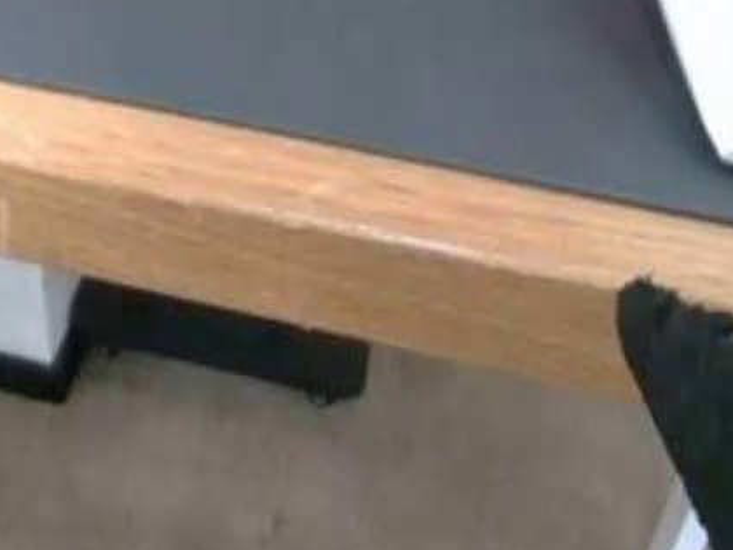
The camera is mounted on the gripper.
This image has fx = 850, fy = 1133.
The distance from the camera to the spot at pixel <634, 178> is 21.4 cm.
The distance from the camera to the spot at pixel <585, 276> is 19.1 cm.
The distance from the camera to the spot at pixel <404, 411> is 131.0 cm.
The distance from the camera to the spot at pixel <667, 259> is 19.7 cm.
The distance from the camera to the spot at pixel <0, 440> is 114.9 cm.
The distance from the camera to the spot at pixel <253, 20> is 25.4 cm.
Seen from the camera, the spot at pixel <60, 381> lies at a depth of 121.1 cm.
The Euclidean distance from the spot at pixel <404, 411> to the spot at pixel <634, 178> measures 110.9 cm.
